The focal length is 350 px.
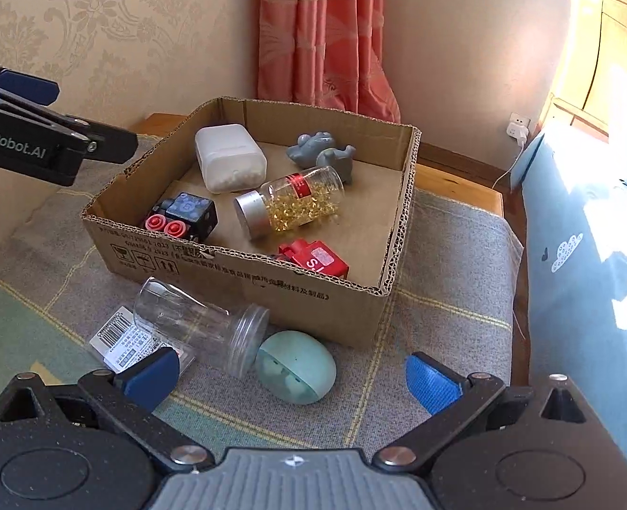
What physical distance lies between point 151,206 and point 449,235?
1.042 feet

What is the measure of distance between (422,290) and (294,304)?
0.134m

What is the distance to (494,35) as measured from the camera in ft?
3.250

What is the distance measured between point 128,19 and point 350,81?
0.732 meters

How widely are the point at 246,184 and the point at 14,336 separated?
0.945 ft

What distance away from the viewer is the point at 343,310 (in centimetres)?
22.8

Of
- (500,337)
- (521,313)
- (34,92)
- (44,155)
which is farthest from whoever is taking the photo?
(521,313)

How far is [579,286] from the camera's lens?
0.604 metres

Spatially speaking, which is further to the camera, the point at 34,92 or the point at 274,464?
the point at 34,92

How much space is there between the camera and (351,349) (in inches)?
10.62

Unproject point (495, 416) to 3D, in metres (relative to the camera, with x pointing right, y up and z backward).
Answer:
(0.049, -0.042, -0.078)

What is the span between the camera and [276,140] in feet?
1.411

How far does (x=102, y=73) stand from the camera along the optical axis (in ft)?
1.300

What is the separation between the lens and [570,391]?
0.070m

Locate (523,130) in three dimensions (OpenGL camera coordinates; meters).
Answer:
(0.839, 0.501, -1.164)

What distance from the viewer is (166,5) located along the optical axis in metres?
0.455

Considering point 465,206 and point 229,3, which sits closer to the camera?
point 465,206
